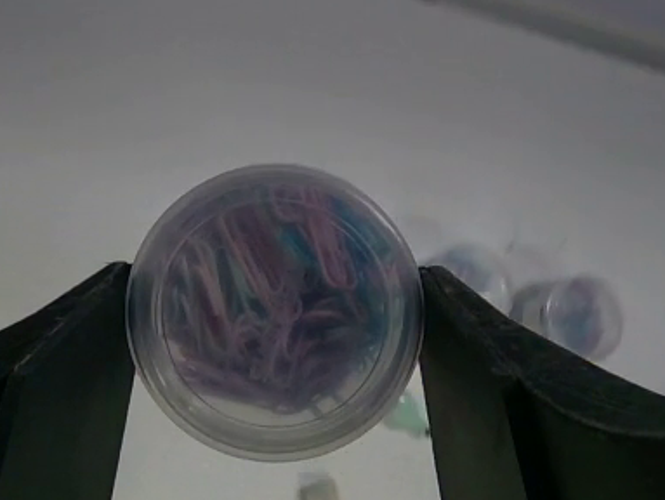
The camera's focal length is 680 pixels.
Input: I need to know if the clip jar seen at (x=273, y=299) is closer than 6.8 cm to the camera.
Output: No.
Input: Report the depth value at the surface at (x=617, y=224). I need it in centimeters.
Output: I'd say 55.5 cm.
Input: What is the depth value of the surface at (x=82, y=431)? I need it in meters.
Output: I'd estimate 0.110 m.
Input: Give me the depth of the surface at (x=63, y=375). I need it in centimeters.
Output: Roughly 10.1 cm.
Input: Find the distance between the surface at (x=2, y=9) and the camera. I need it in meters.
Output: I'd estimate 0.430 m.
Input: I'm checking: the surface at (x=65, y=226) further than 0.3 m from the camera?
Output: Yes.
